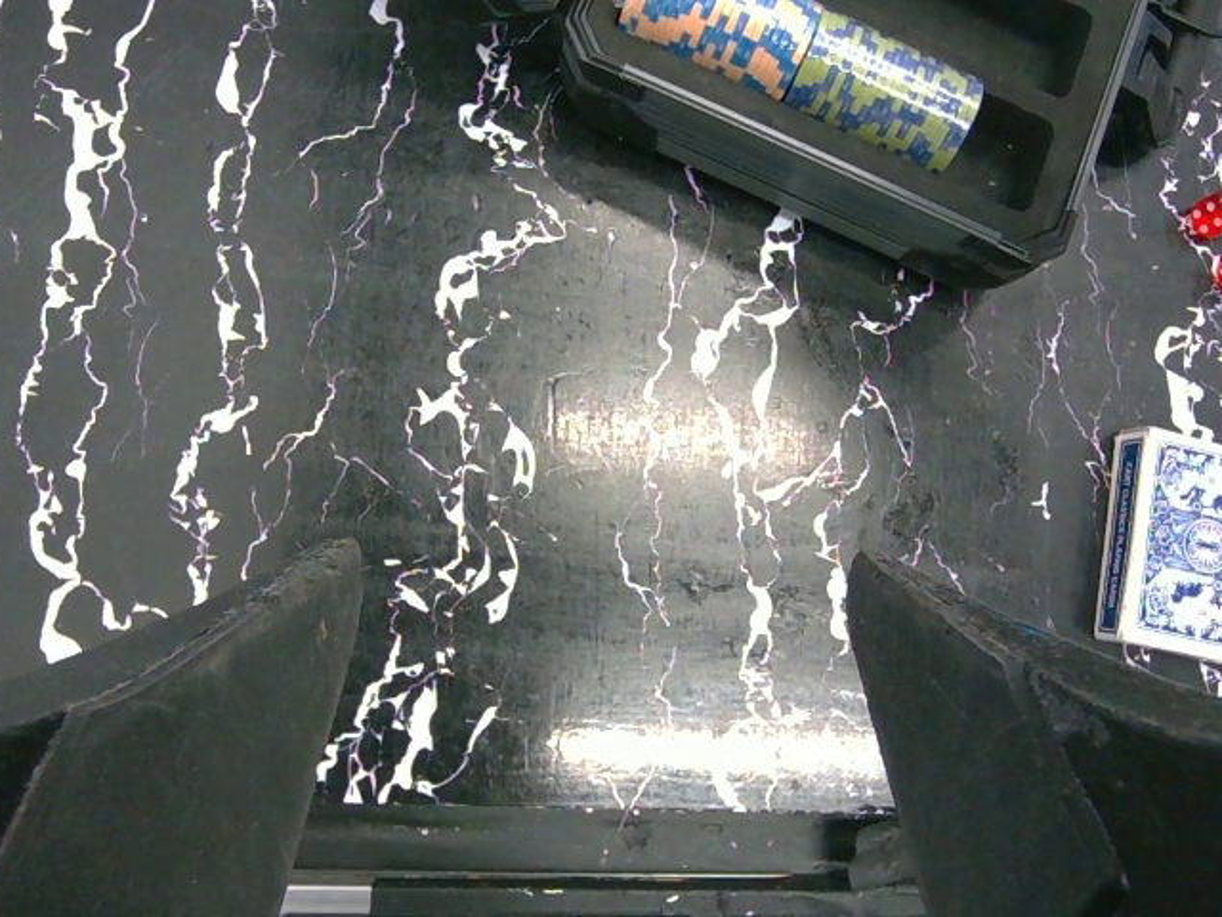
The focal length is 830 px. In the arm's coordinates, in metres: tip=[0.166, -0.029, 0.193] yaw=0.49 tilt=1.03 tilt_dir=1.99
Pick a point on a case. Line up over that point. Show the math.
Case: at (974, 224)
Going straight down, the gripper lands at: (551, 577)
Gap right in the picture ~ 0.155 m
Gap up in the picture ~ 0.133 m
Picture right, in the arm's axes = (cos(yaw), sin(yaw)) = (cos(0.49), sin(0.49)) = (0.882, 0.471)
Picture up, in the arm's axes = (-sin(yaw), cos(yaw)) = (-0.471, 0.882)
Move = gap right * picture right + gap up * picture up = 0.155 * (0.882, 0.471) + 0.133 * (-0.471, 0.882) = (0.074, 0.190) m
Target = tip + move = (0.166, -0.029) + (0.074, 0.190) = (0.240, 0.161) m
Length of the move = sqrt(0.074**2 + 0.190**2) = 0.204 m
Lined up before moving (within 0.02 m)? 0.204 >= 0.02, so no
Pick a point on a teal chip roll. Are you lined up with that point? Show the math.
Teal chip roll: at (873, 86)
Going straight down, the gripper lands at: (551, 577)
Gap right in the picture ~ 0.109 m
Gap up in the picture ~ 0.175 m
Picture right, in the arm's axes = (cos(yaw), sin(yaw)) = (cos(0.49), sin(0.49)) = (0.882, 0.471)
Picture up, in the arm's axes = (-sin(yaw), cos(yaw)) = (-0.471, 0.882)
Move = gap right * picture right + gap up * picture up = 0.109 * (0.882, 0.471) + 0.175 * (-0.471, 0.882) = (0.014, 0.206) m
Target = tip + move = (0.166, -0.029) + (0.014, 0.206) = (0.180, 0.177) m
Length of the move = sqrt(0.014**2 + 0.206**2) = 0.206 m
Lined up (within 0.02 m)? 0.206 >= 0.02, so no
